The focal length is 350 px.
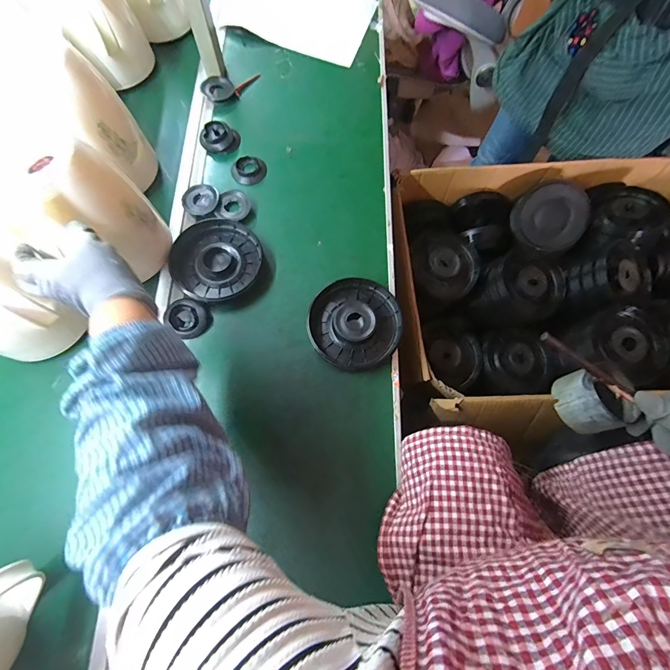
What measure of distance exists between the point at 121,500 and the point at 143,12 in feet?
2.732

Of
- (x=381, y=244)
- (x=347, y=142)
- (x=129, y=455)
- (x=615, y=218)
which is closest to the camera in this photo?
(x=129, y=455)

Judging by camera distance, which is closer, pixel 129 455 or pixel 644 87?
pixel 129 455

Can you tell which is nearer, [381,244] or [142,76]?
[381,244]

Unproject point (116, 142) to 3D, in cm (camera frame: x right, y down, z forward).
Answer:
(-31.7, -27.8, 49.9)

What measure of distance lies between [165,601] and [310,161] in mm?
651

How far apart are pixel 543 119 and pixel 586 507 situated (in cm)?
75.6

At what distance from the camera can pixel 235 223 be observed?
562 mm

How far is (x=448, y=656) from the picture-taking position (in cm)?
18.5

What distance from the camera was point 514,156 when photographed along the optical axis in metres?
0.872

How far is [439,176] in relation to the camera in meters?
0.714

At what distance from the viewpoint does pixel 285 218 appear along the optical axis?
1.927 ft

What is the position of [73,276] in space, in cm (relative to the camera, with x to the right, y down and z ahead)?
(-25.7, -5.8, 33.9)

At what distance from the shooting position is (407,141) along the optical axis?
1.099 m

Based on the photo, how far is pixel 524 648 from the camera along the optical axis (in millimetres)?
200

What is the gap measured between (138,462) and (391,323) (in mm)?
374

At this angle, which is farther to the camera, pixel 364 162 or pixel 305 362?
pixel 364 162

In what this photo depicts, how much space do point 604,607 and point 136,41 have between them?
37.73 inches

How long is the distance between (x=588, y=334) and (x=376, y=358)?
1.295ft

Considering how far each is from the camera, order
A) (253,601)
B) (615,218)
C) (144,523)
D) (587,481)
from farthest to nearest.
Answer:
(615,218) → (587,481) → (144,523) → (253,601)

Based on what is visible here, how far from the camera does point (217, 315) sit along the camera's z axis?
0.542m

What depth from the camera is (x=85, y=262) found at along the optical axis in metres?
0.337

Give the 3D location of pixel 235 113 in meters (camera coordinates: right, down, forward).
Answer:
(-0.190, -0.422, 0.660)
